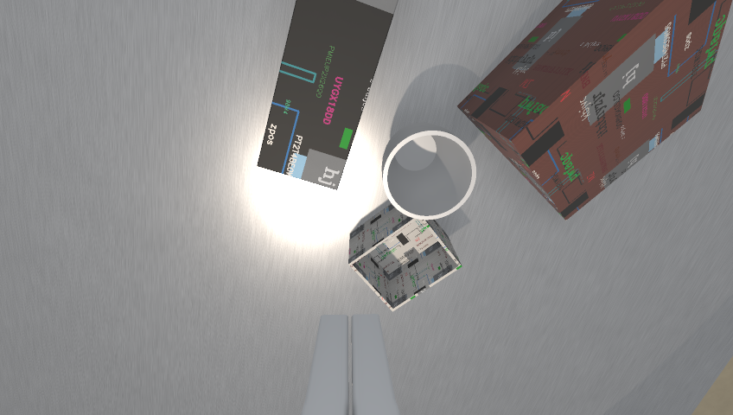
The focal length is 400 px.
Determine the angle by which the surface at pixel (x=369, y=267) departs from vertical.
0°
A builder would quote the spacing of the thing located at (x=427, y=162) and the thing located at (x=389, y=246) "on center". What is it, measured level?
9.0 cm
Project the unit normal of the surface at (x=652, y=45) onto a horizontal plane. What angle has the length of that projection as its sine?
40°
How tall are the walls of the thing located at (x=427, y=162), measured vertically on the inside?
8.0 cm
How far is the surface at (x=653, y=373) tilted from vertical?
90°
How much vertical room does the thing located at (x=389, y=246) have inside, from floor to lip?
6.0 cm
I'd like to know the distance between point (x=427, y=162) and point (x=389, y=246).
9.7 cm
